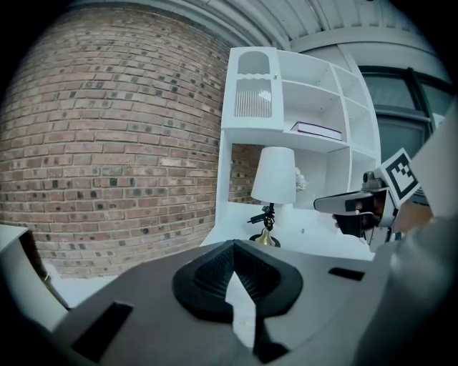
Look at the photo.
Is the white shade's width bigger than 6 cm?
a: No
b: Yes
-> b
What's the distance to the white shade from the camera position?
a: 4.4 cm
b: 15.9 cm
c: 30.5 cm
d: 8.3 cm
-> c
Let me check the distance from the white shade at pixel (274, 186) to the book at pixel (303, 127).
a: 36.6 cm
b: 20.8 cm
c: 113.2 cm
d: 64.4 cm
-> a
